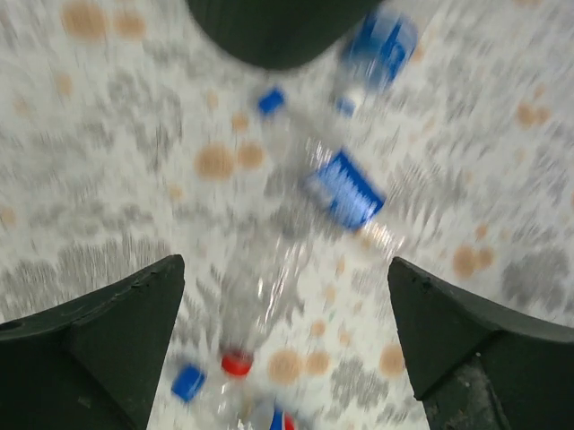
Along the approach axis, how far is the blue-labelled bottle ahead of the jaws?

The fingertips would come level with the blue-labelled bottle after a forward move of 177 mm.

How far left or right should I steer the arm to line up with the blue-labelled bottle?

The horizontal offset in the image from the tool tip to the blue-labelled bottle is 59 mm right.

